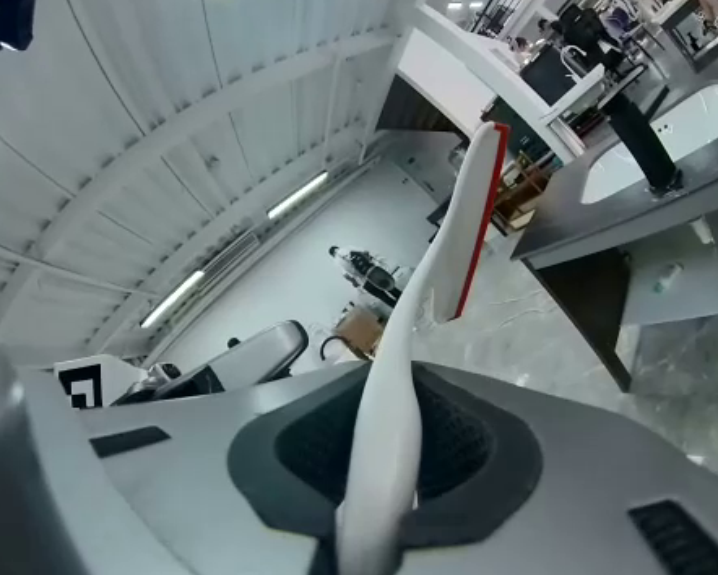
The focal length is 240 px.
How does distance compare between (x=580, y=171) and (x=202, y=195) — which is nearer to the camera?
(x=580, y=171)

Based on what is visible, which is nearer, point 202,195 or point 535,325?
point 535,325

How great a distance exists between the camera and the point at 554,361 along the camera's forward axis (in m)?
1.037

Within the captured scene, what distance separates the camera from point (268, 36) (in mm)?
1351

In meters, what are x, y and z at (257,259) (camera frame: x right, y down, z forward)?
(-1.904, -0.491, 4.503)

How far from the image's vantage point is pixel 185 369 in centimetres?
435.6

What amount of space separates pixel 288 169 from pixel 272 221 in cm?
145.2

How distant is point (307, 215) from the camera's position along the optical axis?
15.580 ft

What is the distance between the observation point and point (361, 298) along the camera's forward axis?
4761 millimetres

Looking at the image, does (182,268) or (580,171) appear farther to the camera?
(182,268)

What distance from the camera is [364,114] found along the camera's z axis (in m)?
3.411

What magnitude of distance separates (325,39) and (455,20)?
18.218 ft

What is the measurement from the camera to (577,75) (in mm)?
1152

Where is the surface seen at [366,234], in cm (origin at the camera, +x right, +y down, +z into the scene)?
(14.0, -108.8, 501.6)

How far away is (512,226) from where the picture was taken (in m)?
2.543

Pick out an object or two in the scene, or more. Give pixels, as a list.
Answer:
- squeegee [444, 262]

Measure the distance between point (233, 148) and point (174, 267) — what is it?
182.9cm

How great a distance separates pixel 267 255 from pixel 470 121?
4221 millimetres
